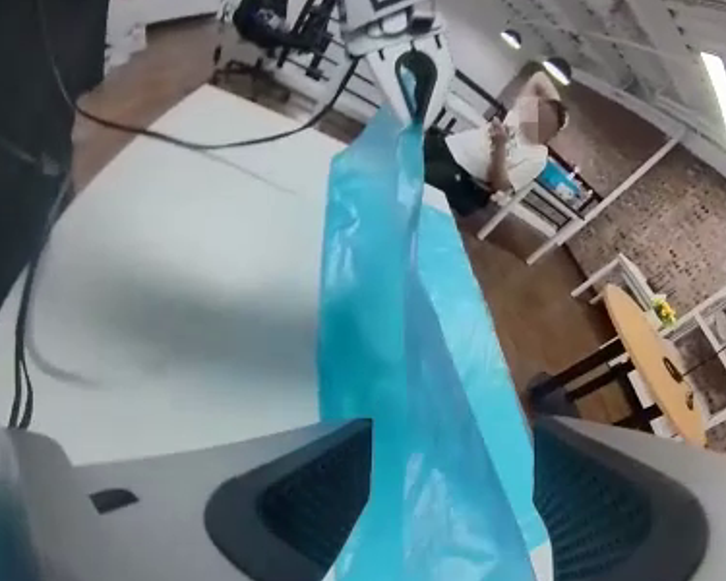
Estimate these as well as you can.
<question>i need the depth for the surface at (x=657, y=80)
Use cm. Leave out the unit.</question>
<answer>203.1</answer>
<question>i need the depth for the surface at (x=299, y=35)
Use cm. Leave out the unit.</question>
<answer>201.9</answer>
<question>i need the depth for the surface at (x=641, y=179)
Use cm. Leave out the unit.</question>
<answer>259.3</answer>
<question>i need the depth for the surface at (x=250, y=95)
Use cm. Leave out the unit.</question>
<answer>208.7</answer>
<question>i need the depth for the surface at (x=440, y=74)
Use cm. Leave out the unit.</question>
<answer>25.6</answer>
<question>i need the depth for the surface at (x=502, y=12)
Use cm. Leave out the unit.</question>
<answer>396.1</answer>
